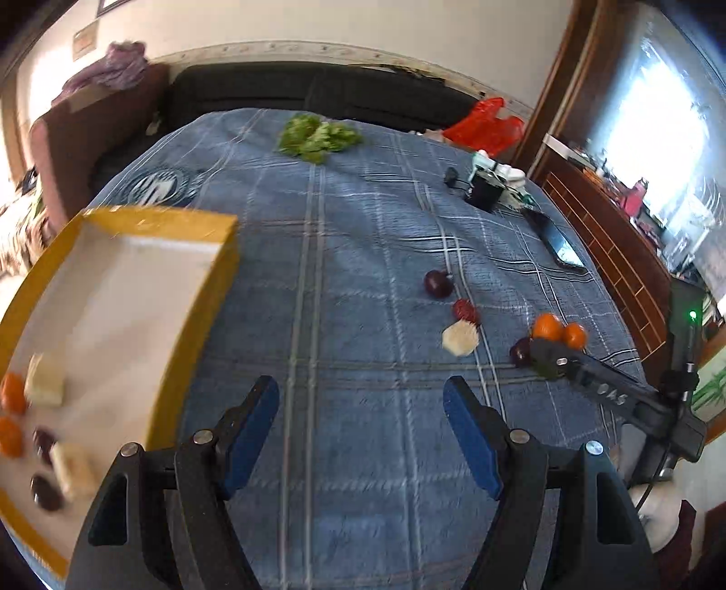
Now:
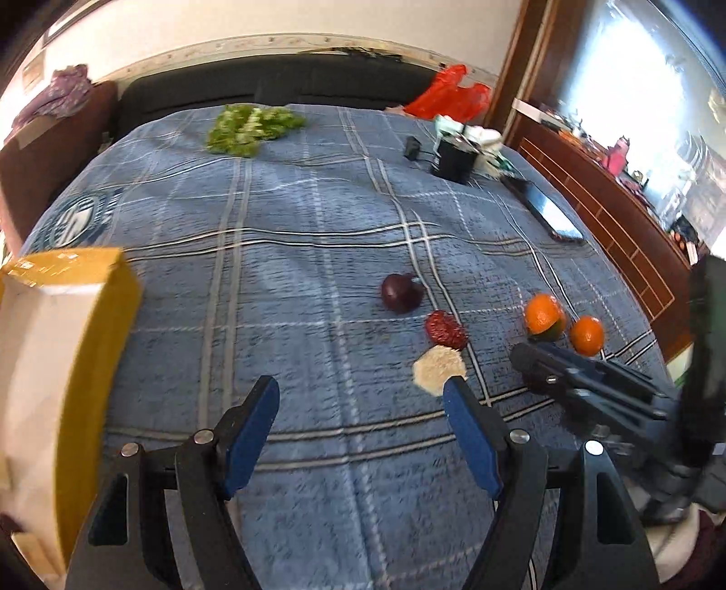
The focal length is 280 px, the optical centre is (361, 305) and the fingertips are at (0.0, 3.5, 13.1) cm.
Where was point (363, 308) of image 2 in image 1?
[411, 291]
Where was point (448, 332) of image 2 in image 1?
[468, 313]
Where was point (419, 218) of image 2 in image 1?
[454, 234]
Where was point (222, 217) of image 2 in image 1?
[306, 211]
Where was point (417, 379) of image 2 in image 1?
[445, 341]
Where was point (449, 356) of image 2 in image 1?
[468, 327]
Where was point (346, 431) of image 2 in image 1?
[396, 367]
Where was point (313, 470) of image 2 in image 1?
[372, 391]
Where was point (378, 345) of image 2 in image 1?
[420, 316]
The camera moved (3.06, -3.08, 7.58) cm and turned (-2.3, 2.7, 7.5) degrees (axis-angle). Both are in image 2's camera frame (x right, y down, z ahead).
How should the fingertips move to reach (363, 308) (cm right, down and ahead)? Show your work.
Match in image 1: (411, 291)
Lens distortion: small
With the camera's turn undone = (411, 291) rotated by (2.3, -2.7, -7.5) degrees = (395, 274)
Parallax in y = 274 - 308 = -34 px
Pixels from centre = 274 - 305 = -31 px
Depth = (focal length · move down - pixels from centre · move ahead) / parallax = (280 · (-3.08) - (-31) · 7.58) / (-34) = (-862.4 - (-234.98)) / (-34) = -627.42 / (-34) = 18.5 cm
Right of the camera = (x - centre x) · depth / focal length = (363 - 361) · 18.5 / 280 = 0.1 cm
Down from the camera = (y - centre y) · depth / focal length = (308 - 305) · 18.5 / 280 = 0.2 cm
From the fingertips = (right, down, depth) - fingertips = (0.1, 0.2, 18.5) - (0.0, 3.5, 13.1) = (0.1, -3.3, 5.4) cm
Would closing now pinch that exact spot? no
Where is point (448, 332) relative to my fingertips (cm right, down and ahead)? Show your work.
Match in image 1: (468, 313)
Lens distortion: small
With the camera's turn undone = (468, 313) rotated by (2.3, -2.7, -7.5) degrees = (453, 289)
Parallax in y = 289 - 332 = -43 px
Pixels from centre = 289 - 305 = -16 px
Depth = (focal length · move down - pixels from centre · move ahead) / parallax = (280 · (-3.08) - (-16) · 7.58) / (-43) = (-862.4 - (-121.28)) / (-43) = -741.12 / (-43) = 17.2 cm
Right of the camera ≈ 5.5 cm
Down from the camera ≈ 1.8 cm
From the fingertips = (right, down, depth) - fingertips = (5.5, 1.8, 17.2) - (0.0, 3.5, 13.1) = (5.5, -1.7, 4.1) cm
Would closing now pinch that exact spot? no
